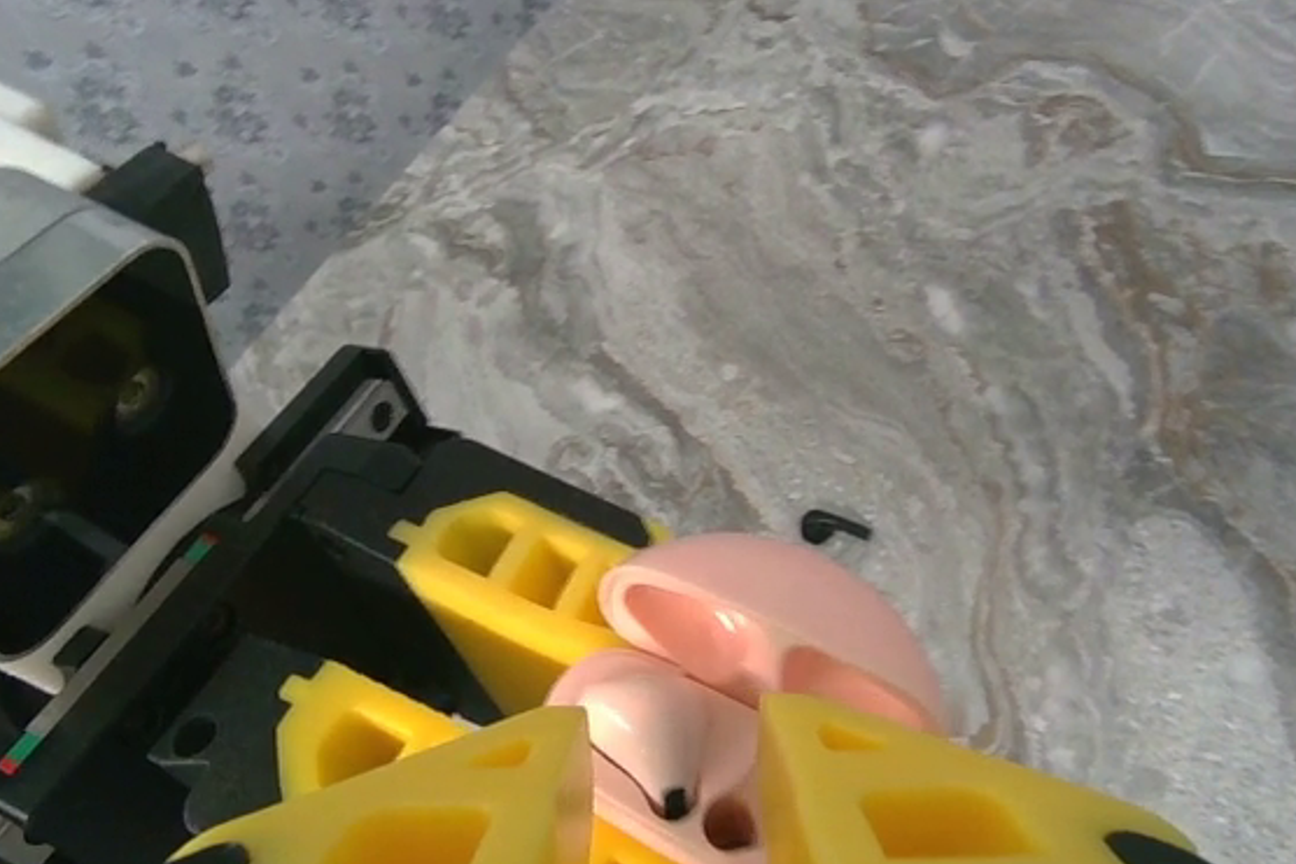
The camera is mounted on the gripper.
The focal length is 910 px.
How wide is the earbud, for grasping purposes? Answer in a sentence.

From the image, the width of the earbud is estimated at 1.6 centimetres.

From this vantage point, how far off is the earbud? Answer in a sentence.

The depth at the earbud is 11.4 centimetres.

